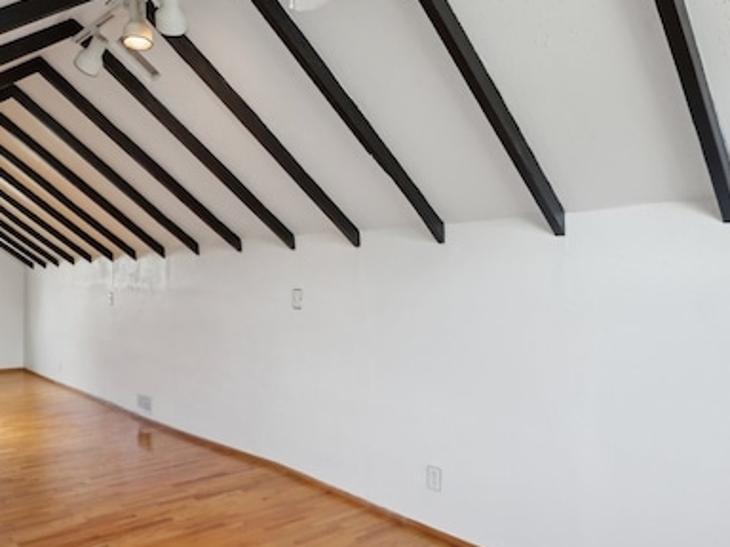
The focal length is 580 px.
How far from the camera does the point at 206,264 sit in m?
5.61

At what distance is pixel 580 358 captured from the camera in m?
3.02

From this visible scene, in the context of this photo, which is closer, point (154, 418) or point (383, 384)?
point (383, 384)

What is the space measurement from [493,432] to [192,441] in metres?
3.35

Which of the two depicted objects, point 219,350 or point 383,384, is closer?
point 383,384

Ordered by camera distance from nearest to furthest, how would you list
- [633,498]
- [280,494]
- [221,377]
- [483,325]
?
1. [633,498]
2. [483,325]
3. [280,494]
4. [221,377]

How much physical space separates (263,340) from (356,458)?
136 centimetres

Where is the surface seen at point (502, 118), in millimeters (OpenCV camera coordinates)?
(605, -684, 2630)

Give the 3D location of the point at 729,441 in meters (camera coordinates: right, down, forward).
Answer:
(1.56, 0.73, 2.57)

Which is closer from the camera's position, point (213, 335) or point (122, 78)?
point (122, 78)

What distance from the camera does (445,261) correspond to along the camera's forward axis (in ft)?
11.9

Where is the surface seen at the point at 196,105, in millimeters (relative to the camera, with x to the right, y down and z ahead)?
(-1082, -1072, 3695)

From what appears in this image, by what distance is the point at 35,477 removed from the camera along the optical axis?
443 centimetres

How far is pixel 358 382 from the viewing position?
4120mm

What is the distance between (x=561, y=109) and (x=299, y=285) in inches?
101

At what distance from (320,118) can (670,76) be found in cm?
174

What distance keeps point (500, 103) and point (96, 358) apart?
6.66 meters

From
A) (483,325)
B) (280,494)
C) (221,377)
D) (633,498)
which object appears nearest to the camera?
(633,498)

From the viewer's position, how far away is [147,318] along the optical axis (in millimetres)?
6465

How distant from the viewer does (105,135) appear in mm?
4568

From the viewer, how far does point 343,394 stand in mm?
4228

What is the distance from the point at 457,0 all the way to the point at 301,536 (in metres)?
3.03

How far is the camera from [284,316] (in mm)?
4738
